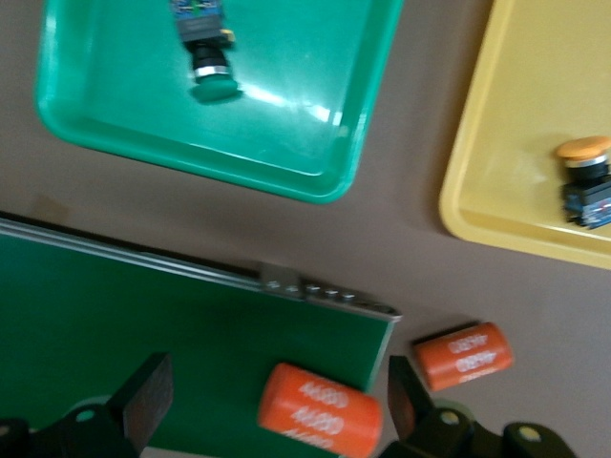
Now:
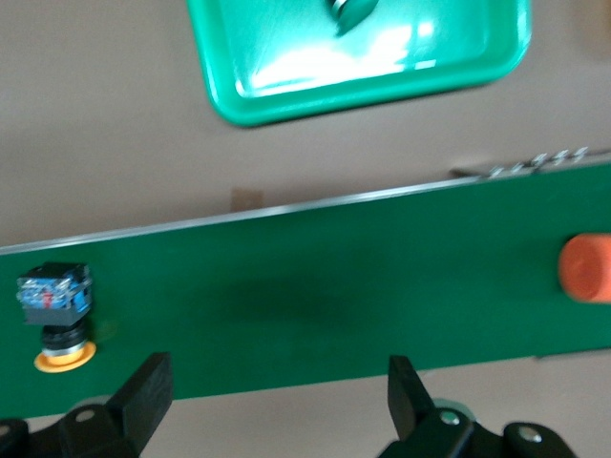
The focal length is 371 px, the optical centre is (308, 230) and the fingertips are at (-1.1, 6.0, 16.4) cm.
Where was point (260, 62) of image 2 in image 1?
[109, 89]
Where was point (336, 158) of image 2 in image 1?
[153, 209]
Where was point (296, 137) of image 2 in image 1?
[120, 173]
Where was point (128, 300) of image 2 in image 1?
out of view
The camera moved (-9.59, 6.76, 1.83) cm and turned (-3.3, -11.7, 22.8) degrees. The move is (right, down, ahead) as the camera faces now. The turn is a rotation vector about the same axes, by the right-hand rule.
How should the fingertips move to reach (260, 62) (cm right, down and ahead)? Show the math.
Match in image 1: (109, 89)
Lens distortion: small
With the camera's turn undone = (109, 89) rotated by (3.3, 11.7, -22.8) degrees = (155, 147)
Parallax in x = 155 − 260 = -105 px
Pixels from centre = 155 − 308 = -153 px
Depth = (focal length × move right − pixels from centre × move ahead) ÷ parallax = (371 × (-9.59) − (-153) × 1.83) ÷ (-105) = (-3557.89 − (-279.99)) ÷ (-105) = -3277.9 ÷ (-105) = 31.2 cm
Right of the camera ≈ -4.1 cm
Down from the camera ≈ -14.3 cm
From the fingertips = (right, down, depth) − fingertips = (-4.1, -14.3, 31.2) − (-1.1, 6.0, 16.4) = (-3.0, -20.3, 14.8) cm
Between the fingers? no
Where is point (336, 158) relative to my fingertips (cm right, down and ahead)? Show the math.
Match in image 1: (153, 209)
Lens distortion: small
With the camera's turn undone = (153, 209) rotated by (3.3, 11.7, -22.8) degrees = (234, 234)
Parallax in x = 234 − 336 = -102 px
Pixels from centre = 234 − 308 = -74 px
Depth = (focal length × move right − pixels from centre × move ahead) ÷ parallax = (371 × (-9.59) − (-74) × 1.83) ÷ (-102) = (-3557.89 − (-135.42)) ÷ (-102) = -3422.47 ÷ (-102) = 33.6 cm
Right of the camera = (x − centre x) × depth ÷ focal length = (336 − 308) × 33.6 ÷ 371 = 2.5 cm
Down from the camera = (y − centre y) × depth ÷ focal length = (158 − 230) × 33.6 ÷ 371 = -6.5 cm
From the fingertips = (right, down, depth) − fingertips = (2.5, -6.5, 33.6) − (-1.1, 6.0, 16.4) = (3.6, -12.5, 17.2) cm
Between the fingers? no
